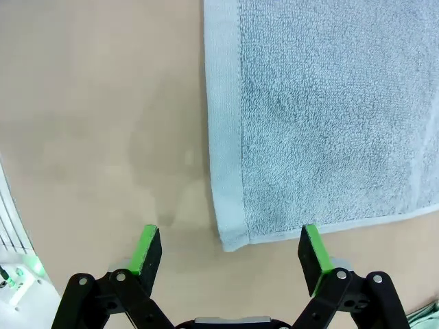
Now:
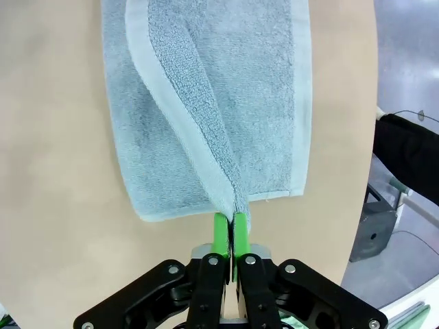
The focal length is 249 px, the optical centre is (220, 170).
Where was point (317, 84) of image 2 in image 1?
out of view
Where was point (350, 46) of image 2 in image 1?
out of view
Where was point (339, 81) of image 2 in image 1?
out of view
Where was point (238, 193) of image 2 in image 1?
moved
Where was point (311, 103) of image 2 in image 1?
out of view
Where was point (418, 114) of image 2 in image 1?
out of view
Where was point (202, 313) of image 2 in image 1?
on the gripper
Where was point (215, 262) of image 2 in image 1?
on the gripper
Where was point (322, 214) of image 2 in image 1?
out of view
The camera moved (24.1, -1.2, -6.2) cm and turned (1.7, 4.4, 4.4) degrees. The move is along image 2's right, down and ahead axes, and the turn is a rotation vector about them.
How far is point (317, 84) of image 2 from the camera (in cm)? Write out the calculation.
Match in image 1: out of view, so can't triangulate
Depth by eye ≈ 22.2 cm
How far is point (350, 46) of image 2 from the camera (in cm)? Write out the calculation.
Match in image 1: out of view, so can't triangulate
Depth by eye ≈ 21.2 cm
